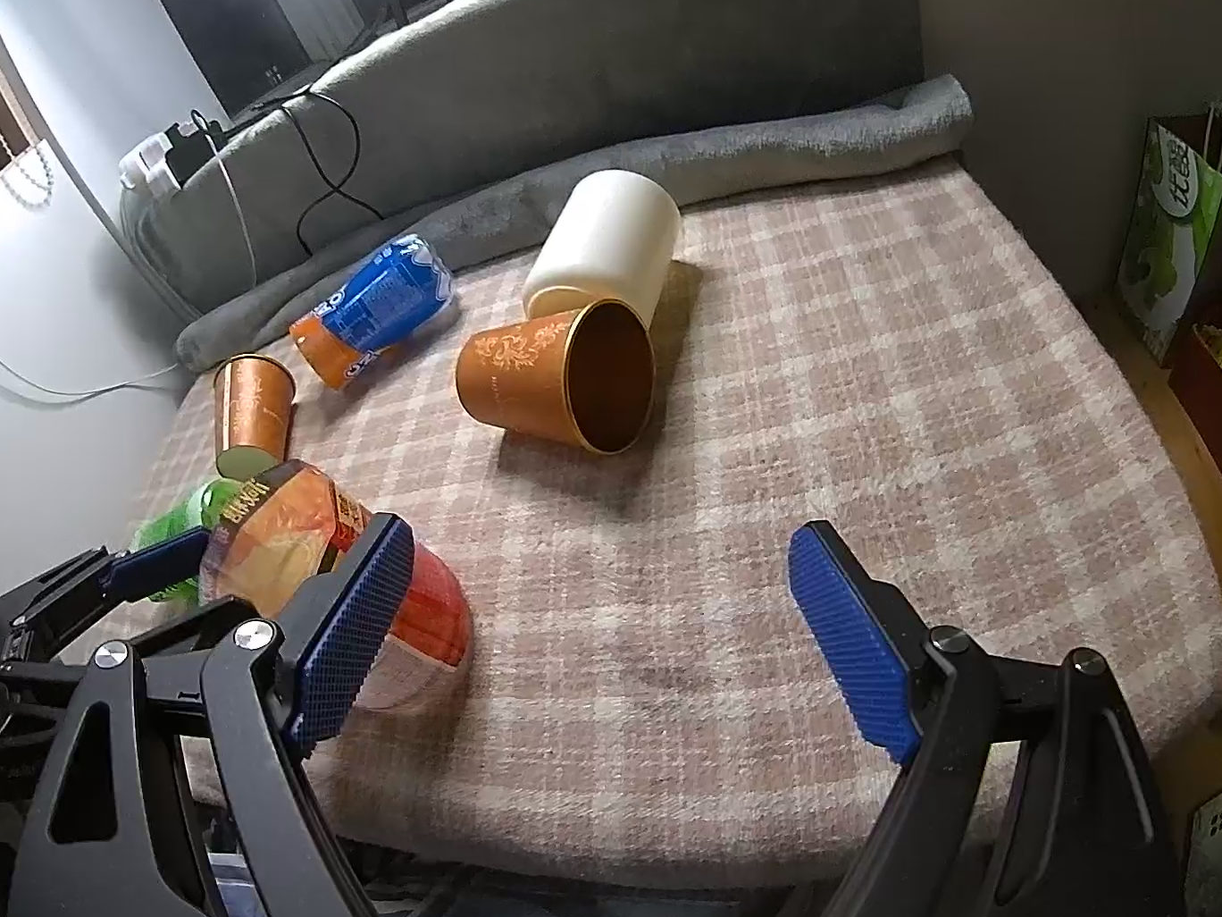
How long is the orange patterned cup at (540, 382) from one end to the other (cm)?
roughly 9.7 cm

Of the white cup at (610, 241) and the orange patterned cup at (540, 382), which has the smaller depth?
the orange patterned cup

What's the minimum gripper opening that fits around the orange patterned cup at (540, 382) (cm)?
roughly 6.0 cm

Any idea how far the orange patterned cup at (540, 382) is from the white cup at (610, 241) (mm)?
roughly 91 mm

